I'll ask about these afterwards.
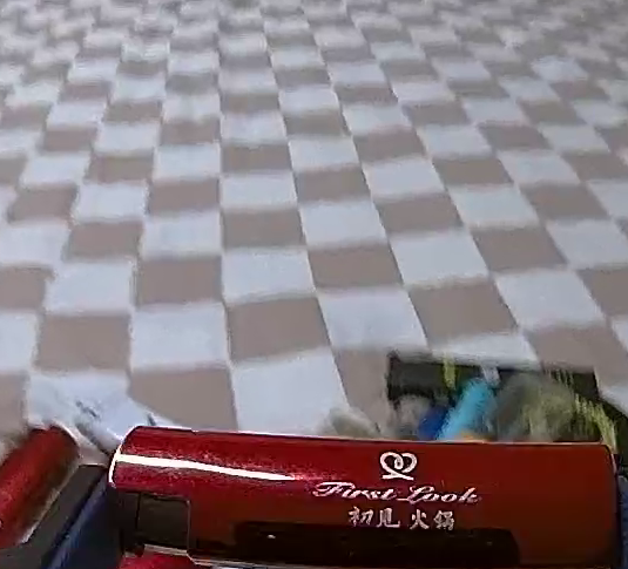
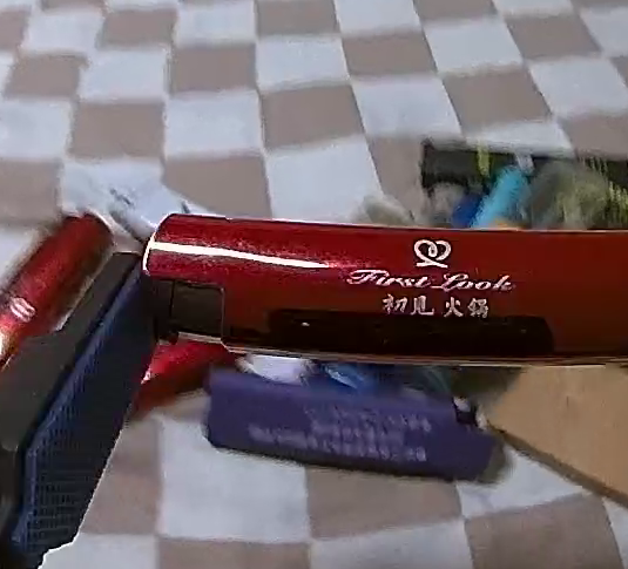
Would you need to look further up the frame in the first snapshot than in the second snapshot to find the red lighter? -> No
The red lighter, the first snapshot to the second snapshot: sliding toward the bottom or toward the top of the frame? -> Toward the top
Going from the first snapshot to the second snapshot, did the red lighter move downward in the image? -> No
